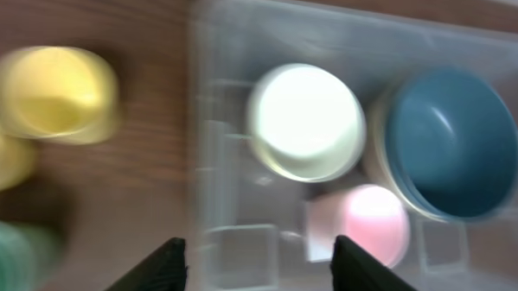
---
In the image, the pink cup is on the right.
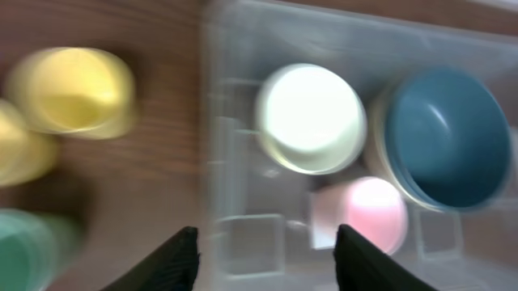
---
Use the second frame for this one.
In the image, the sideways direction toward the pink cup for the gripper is right.
